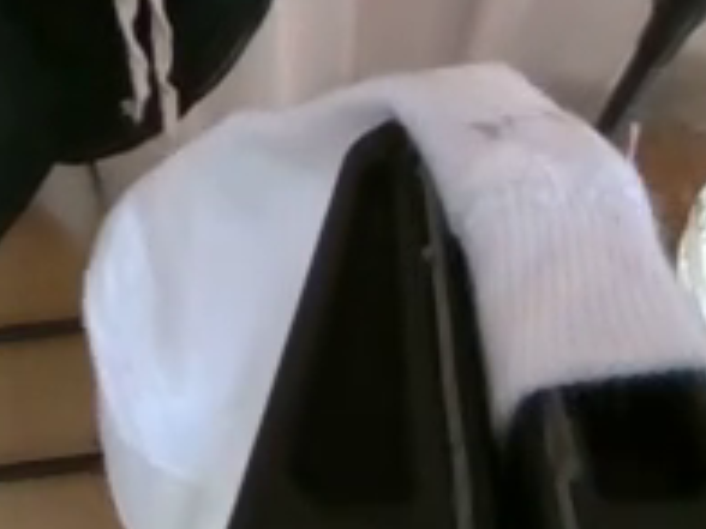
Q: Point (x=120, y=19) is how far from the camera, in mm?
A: 575 mm
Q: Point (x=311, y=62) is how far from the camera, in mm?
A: 1214 mm
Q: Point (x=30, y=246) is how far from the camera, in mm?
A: 1492 mm
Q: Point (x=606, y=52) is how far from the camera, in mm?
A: 1329 mm
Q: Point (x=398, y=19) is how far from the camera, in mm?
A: 1206 mm
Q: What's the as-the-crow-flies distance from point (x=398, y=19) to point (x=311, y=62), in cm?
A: 10.0 cm
